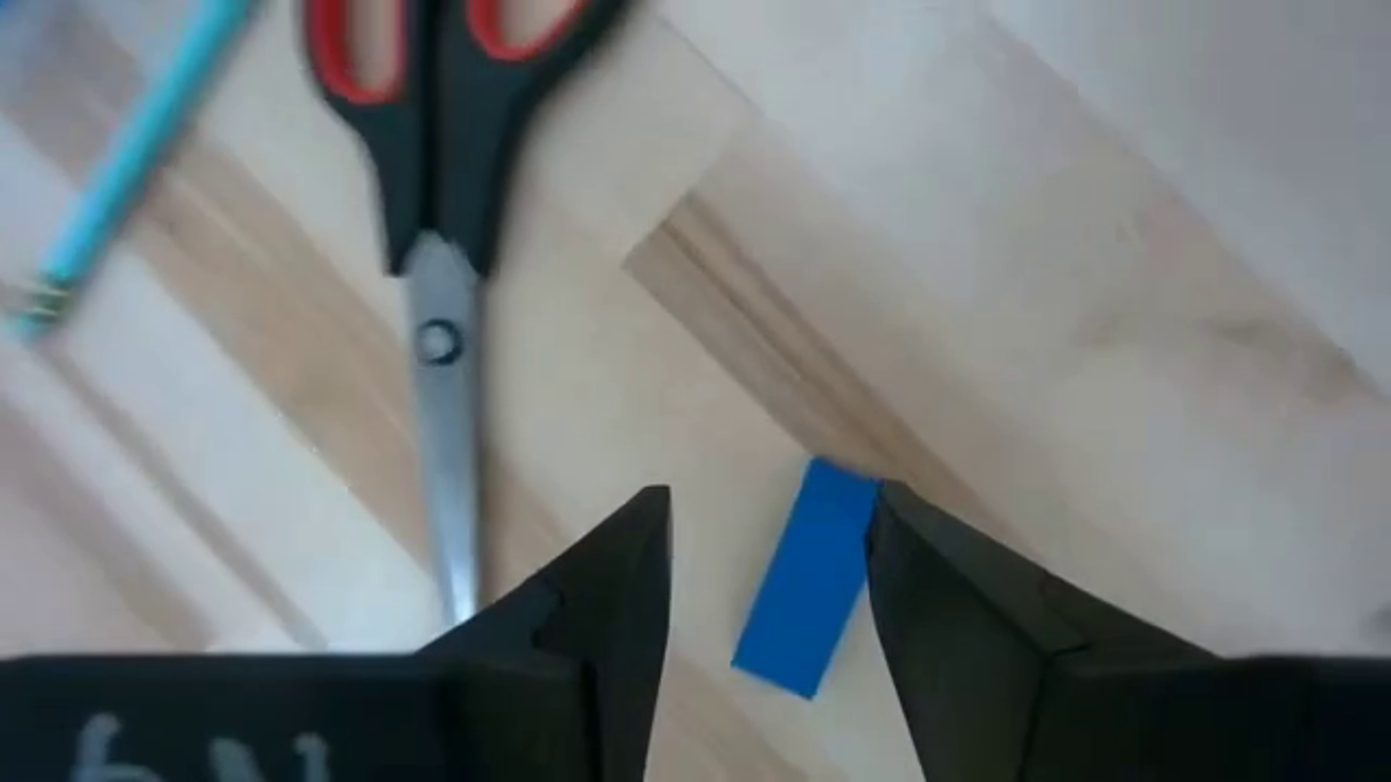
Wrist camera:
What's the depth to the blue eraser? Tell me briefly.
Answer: Depth: 151 millimetres.
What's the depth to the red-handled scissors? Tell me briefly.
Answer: Depth: 151 millimetres.
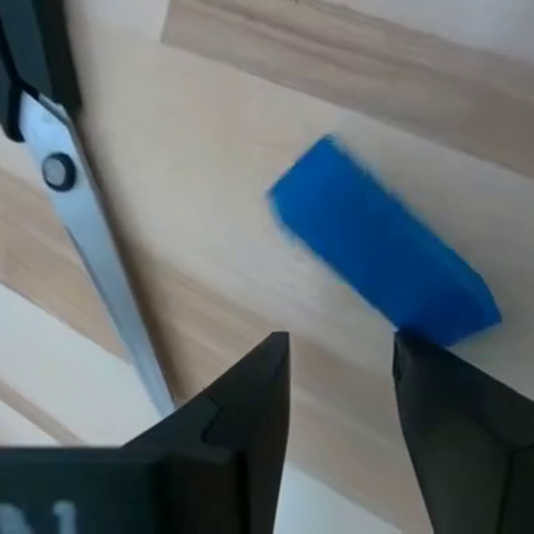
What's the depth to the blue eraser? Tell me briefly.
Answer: Depth: 106 millimetres.
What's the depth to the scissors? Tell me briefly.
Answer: Depth: 131 millimetres.
